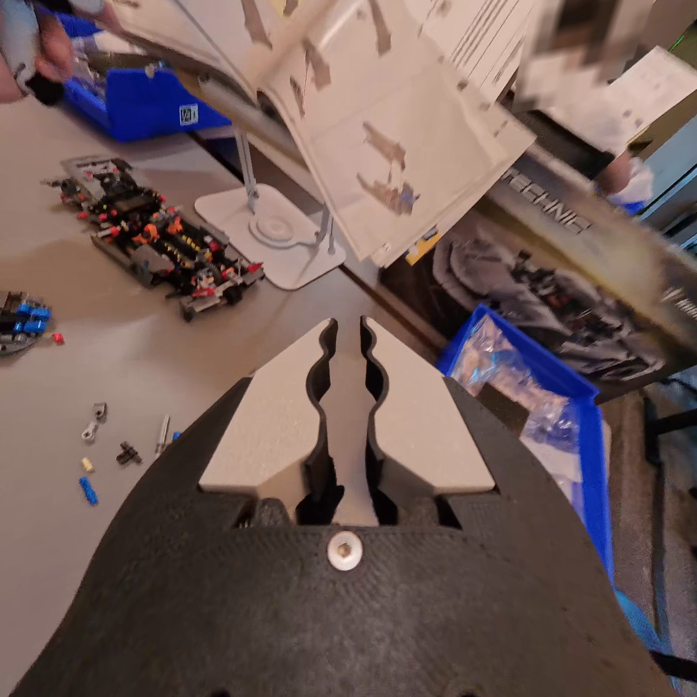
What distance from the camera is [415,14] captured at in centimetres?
33.1

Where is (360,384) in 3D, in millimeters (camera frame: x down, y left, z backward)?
(50, -17, -404)

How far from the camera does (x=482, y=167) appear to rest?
343 millimetres

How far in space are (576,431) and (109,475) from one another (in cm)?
53.4

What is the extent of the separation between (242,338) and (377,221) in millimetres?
222

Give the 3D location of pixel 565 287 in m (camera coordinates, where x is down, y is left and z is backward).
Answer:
(-0.079, -0.281, -0.379)

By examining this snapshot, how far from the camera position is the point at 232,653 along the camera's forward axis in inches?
1.54

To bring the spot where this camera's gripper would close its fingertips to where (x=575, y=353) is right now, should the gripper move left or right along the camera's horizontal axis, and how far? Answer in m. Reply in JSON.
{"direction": "right", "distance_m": 0.317}

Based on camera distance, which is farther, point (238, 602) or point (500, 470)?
point (500, 470)

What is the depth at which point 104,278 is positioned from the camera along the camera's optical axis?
0.352 metres

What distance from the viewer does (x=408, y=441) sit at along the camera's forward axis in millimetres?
73

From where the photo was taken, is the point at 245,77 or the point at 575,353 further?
the point at 575,353

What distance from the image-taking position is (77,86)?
1.445 ft

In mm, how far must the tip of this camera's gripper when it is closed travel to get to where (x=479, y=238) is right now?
341

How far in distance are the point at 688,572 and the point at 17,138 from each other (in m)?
2.623

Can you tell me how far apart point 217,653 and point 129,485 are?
29.6 centimetres

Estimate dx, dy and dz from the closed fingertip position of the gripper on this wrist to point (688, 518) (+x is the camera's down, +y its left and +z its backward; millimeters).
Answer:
(915, -1793, -1392)

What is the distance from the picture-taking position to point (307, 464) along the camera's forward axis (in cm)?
6.9

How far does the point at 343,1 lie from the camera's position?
0.299 meters

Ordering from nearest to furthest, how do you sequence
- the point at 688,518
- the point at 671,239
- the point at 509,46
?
the point at 509,46 → the point at 671,239 → the point at 688,518

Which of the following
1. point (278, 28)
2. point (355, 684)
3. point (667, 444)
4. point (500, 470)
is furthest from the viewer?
point (667, 444)

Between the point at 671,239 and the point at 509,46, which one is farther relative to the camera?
the point at 671,239

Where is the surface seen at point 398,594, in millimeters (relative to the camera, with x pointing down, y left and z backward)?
(37, -8, -45)

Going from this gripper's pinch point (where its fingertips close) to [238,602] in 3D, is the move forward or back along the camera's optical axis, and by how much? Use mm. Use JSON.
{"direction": "back", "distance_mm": 109}

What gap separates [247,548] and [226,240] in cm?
41.3

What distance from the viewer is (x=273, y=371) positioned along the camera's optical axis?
0.316ft

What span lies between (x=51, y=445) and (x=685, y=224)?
153.1 cm
